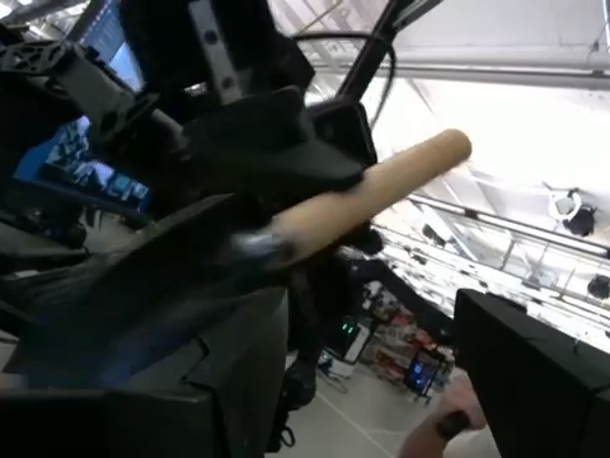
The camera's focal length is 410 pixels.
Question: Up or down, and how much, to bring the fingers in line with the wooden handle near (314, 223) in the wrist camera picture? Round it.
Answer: Up: 1 centimetre

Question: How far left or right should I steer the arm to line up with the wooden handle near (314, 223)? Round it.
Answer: Left: 2 centimetres

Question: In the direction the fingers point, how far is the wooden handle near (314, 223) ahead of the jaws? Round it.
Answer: 4 centimetres

